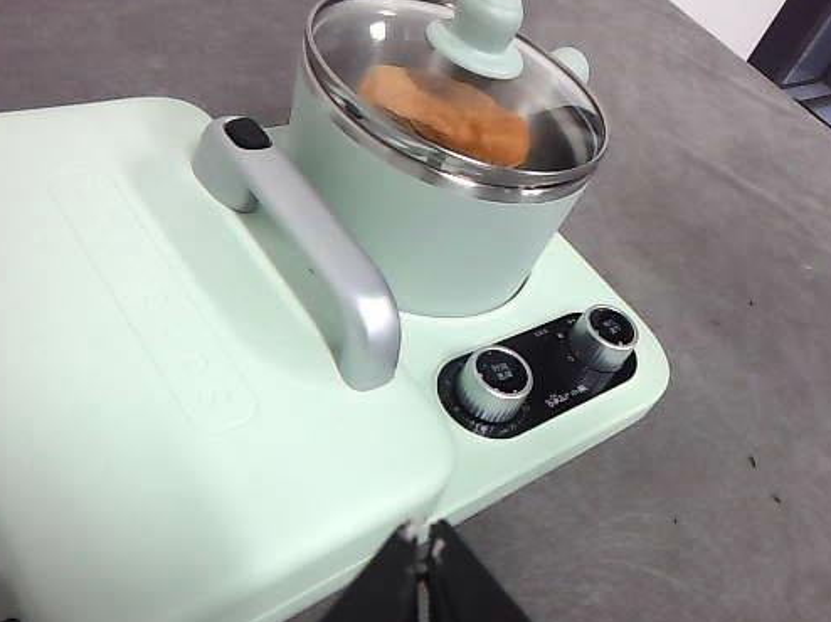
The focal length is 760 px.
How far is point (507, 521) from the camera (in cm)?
40.2
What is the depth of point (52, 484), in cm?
25.0
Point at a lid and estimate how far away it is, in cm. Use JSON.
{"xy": [508, 126], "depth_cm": 39.8}
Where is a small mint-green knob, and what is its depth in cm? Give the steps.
Pixel: (475, 39)
Opposite edges: (428, 29), (517, 29)
Size in the image = 517 - 428 = 89 px
Physical size ≈ 4.3 cm
Distance = focal length · physical size / size in the image = 760 · 4.3 / 89 = 36.7 cm
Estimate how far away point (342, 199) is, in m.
0.36
